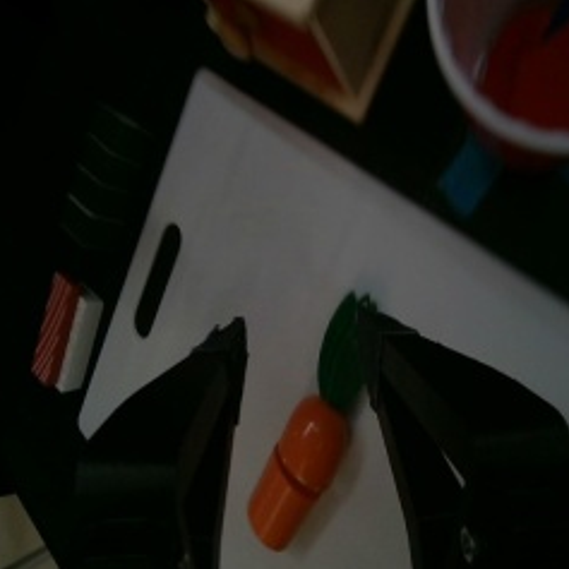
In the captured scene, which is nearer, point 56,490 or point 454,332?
point 454,332

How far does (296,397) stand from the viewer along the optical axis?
0.872 feet

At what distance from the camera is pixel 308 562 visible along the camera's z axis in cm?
26.1

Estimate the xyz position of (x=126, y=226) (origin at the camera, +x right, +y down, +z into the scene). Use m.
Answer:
(-0.142, -0.039, 0.335)

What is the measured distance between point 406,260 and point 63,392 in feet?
1.106

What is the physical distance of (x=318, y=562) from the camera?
0.847 ft

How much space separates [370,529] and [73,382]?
0.277m

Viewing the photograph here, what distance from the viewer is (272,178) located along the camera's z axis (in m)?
0.281

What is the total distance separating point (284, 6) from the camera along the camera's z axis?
176mm

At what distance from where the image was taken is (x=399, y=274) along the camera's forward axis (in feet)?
0.787

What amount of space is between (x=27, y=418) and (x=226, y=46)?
34.9cm

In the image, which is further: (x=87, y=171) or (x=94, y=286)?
(x=94, y=286)

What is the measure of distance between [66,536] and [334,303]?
1.052 feet

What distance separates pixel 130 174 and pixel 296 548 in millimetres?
254

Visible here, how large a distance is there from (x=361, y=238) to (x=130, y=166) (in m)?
0.194

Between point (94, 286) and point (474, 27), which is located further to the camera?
point (94, 286)

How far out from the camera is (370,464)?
0.243 meters

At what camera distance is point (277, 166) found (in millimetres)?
280

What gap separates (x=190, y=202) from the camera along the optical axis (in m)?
0.310

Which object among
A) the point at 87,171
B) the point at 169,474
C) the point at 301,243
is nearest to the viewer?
the point at 169,474

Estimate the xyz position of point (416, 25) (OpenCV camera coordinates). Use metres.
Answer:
(0.087, -0.128, 0.247)

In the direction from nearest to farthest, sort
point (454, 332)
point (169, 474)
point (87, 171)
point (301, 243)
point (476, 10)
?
point (169, 474)
point (476, 10)
point (454, 332)
point (301, 243)
point (87, 171)

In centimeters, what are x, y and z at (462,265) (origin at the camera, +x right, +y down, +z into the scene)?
(10.6, -0.9, 22.5)
